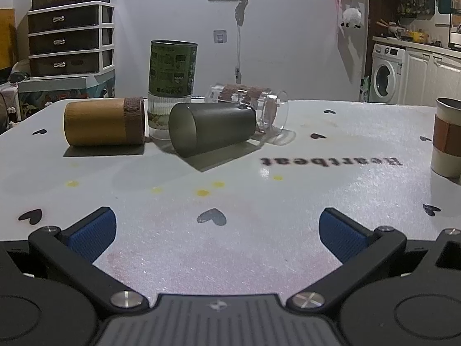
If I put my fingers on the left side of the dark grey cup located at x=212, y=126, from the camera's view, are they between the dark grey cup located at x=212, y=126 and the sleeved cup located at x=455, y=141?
No

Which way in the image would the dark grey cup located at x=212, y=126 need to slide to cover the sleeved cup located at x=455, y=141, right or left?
Right

